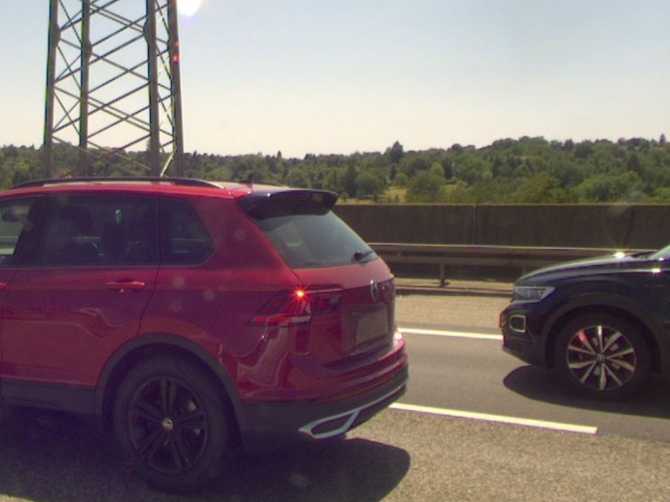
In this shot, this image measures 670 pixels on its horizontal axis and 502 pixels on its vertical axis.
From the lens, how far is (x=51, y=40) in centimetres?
4432

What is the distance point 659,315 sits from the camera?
23.1 feet

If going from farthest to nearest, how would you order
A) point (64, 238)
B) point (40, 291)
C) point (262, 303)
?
point (64, 238) → point (40, 291) → point (262, 303)

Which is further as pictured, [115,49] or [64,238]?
[115,49]

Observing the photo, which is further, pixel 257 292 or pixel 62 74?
pixel 62 74

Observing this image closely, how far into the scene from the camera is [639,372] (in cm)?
716

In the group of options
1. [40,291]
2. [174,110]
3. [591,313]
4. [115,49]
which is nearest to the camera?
[40,291]

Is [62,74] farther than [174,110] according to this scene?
No

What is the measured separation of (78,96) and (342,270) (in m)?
43.0

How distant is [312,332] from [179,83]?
156 feet

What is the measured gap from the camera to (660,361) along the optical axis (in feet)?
23.1

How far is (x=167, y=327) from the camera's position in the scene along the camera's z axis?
173 inches

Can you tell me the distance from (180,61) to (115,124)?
530cm

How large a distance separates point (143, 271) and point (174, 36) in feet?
155

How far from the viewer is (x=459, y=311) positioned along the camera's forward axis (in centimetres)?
1290

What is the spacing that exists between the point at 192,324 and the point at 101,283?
0.65 metres

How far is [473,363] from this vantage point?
28.7 ft

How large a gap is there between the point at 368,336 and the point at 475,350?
16.2 feet

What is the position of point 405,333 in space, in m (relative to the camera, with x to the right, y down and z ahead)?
(0.40, 0.48, 5.47)

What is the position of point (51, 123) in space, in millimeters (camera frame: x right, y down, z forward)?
(-15193, -6583, 44570)

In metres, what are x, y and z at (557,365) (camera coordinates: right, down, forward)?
(1.70, 0.86, 7.45)

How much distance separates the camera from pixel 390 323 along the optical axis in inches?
201

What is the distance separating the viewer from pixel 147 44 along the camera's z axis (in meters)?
44.1
